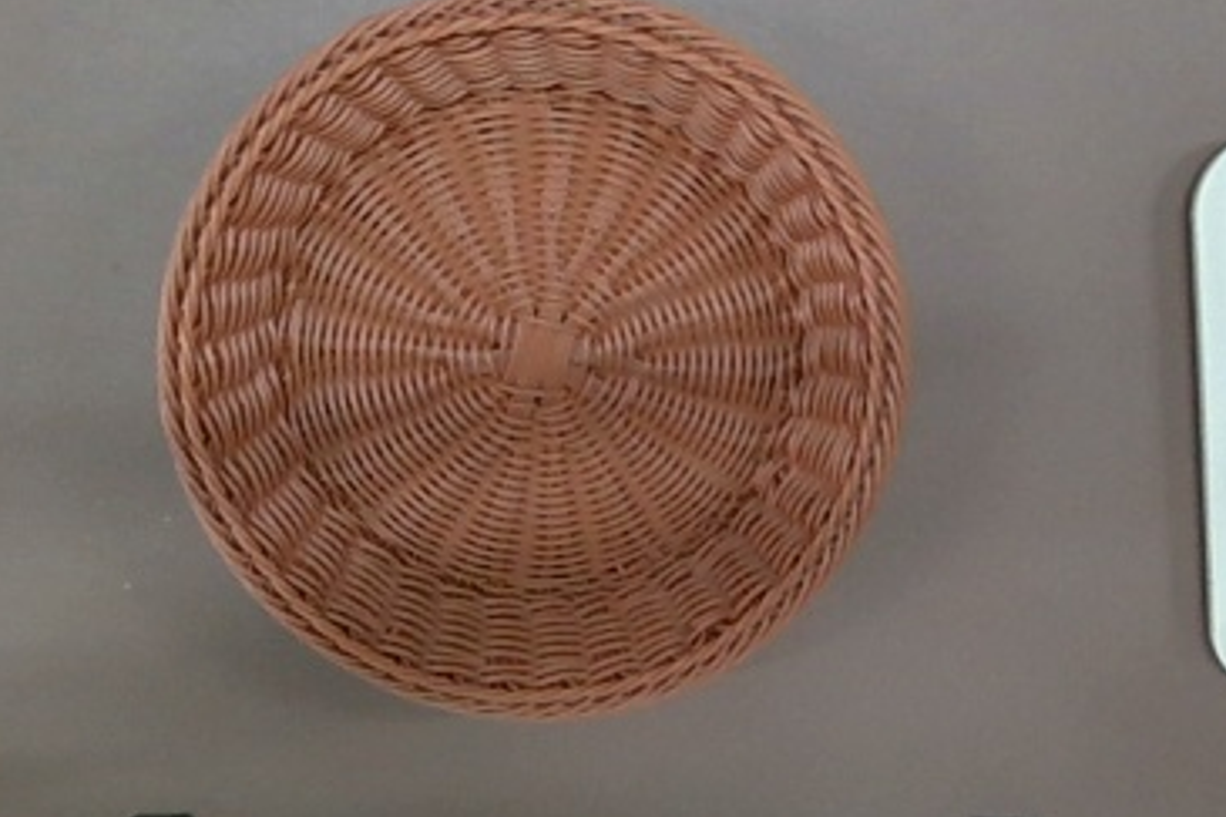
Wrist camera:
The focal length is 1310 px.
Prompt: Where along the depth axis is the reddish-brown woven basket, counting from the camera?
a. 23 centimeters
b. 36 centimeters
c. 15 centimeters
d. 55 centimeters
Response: d

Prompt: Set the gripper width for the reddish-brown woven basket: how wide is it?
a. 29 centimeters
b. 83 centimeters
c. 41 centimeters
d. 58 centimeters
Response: a

